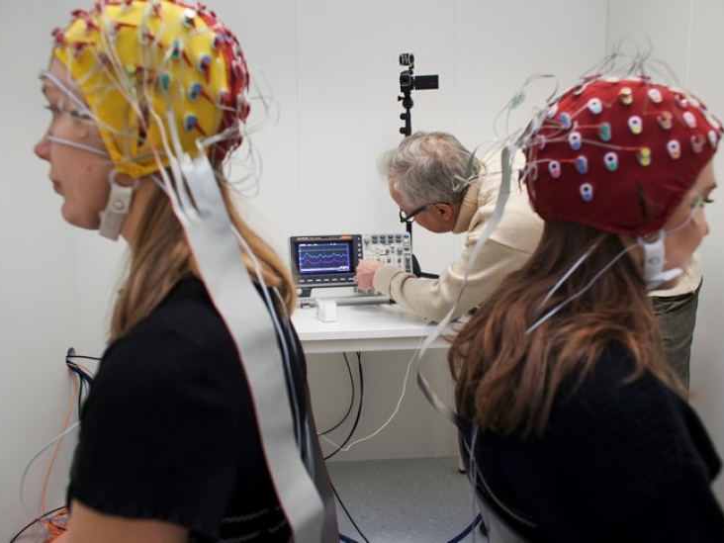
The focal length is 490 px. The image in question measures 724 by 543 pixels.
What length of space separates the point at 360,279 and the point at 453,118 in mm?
964

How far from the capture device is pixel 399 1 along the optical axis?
2.19m

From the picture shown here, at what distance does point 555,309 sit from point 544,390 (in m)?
0.13

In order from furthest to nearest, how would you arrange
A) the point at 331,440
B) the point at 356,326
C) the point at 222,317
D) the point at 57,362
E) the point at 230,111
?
1. the point at 331,440
2. the point at 57,362
3. the point at 356,326
4. the point at 230,111
5. the point at 222,317

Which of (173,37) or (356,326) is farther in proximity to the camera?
(356,326)

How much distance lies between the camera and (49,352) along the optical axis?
185 cm

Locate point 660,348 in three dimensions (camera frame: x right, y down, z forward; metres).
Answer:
(0.43, 0.11, 0.70)

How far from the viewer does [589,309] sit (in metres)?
0.71

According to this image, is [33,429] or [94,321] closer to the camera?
[33,429]

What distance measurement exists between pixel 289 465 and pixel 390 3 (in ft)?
7.08

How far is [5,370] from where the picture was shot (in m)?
1.56

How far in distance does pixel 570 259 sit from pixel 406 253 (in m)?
1.15

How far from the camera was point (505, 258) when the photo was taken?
144 cm

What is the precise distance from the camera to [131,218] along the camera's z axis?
0.68m

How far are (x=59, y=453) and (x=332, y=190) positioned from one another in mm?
1551

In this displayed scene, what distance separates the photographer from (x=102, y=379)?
1.62ft

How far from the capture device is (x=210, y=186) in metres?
0.61

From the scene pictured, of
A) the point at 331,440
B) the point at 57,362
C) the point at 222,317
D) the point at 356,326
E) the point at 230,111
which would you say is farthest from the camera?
the point at 331,440

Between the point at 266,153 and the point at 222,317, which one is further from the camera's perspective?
the point at 266,153

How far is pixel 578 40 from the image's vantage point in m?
2.26

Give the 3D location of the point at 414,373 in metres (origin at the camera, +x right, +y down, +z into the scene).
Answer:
(0.26, 0.51, 2.42)

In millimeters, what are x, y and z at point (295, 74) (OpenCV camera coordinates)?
(-302, -890, 2201)

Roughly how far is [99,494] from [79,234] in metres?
1.98
